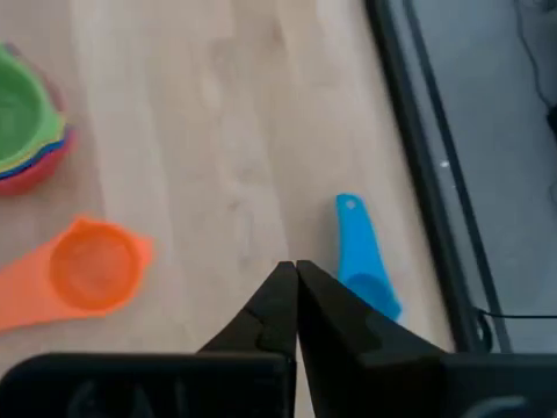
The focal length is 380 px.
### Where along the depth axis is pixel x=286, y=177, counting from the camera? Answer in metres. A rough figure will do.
0.34

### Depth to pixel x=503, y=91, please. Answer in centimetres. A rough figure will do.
212

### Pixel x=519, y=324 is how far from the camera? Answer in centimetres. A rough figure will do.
183

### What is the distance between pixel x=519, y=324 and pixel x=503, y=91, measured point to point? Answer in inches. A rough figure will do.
49

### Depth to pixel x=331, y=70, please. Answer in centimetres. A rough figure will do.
39

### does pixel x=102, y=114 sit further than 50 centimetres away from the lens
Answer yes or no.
No

